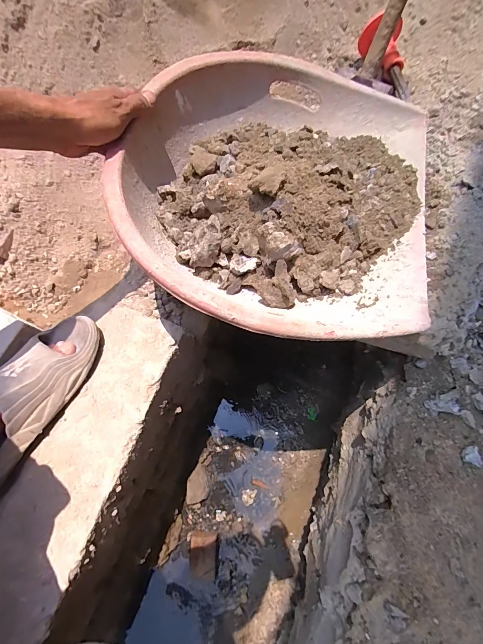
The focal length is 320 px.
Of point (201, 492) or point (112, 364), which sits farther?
point (201, 492)

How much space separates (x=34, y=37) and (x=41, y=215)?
285 millimetres

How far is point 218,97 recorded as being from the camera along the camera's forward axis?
1.639 feet

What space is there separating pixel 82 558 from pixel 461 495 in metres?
0.493

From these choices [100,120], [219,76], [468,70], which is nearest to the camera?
[100,120]

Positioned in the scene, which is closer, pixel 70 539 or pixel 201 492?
pixel 70 539

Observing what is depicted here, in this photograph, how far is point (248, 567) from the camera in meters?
0.733

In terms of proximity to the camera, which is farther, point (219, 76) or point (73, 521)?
point (219, 76)

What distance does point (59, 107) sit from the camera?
328mm

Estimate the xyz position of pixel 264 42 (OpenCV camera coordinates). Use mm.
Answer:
(42, -509, 579)

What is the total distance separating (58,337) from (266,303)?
1.158ft

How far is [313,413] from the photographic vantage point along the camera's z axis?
853 mm

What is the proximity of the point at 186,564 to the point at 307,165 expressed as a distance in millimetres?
857

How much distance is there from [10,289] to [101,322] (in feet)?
0.811

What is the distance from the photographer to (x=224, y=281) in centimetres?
45.0

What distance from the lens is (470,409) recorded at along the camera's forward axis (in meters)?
0.420

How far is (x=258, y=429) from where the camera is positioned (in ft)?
2.765

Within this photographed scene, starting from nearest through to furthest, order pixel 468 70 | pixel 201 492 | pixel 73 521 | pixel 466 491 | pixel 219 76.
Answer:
pixel 466 491, pixel 73 521, pixel 219 76, pixel 468 70, pixel 201 492

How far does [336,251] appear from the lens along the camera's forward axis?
0.414 m

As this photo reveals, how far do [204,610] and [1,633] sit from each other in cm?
46.4

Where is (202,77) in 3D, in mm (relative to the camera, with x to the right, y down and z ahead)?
(-57, -362, 470)

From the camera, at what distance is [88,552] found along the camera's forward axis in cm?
43.1

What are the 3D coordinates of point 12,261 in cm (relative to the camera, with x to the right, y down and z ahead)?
(-44.4, -11.7, 61.5)
